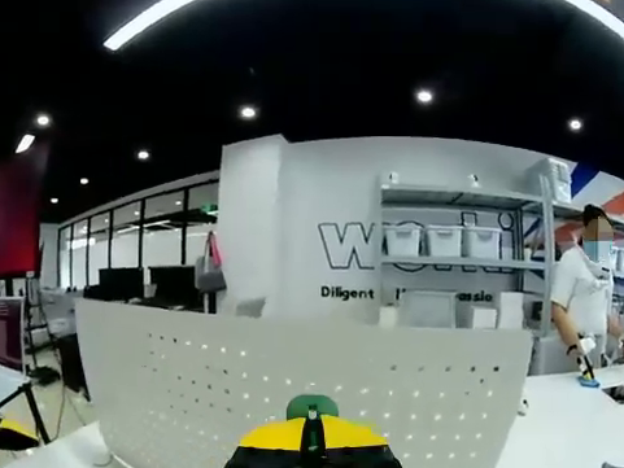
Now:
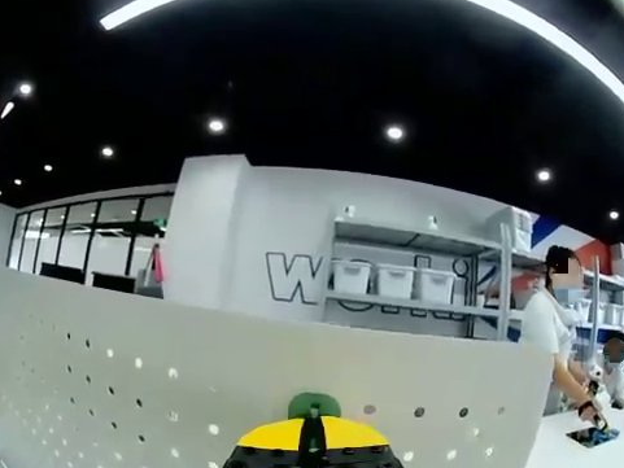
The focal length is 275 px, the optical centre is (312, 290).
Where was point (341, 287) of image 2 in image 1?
[394, 250]
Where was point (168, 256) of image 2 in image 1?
[222, 241]
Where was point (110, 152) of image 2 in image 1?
[146, 155]
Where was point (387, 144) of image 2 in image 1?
[419, 107]
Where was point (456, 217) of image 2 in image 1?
[497, 171]
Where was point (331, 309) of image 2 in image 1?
[387, 271]
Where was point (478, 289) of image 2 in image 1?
[524, 242]
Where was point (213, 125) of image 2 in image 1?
[244, 112]
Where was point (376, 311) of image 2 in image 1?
[430, 270]
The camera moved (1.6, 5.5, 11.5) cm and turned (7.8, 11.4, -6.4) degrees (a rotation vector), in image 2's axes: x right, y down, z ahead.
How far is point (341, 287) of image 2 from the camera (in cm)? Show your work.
Same point in image 1: (394, 250)
Lens distortion: small
With the camera's turn undone = (394, 250) rotated by (-7.8, -11.4, 6.4) degrees = (338, 295)
Disparity in y = 295 - 287 = 8 px, too small to triangulate
Depth by eye: about 202.1 cm
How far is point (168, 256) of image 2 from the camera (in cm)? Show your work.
Same point in image 1: (222, 241)
Lens distortion: too large to triangulate
Depth by eye: about 242.9 cm
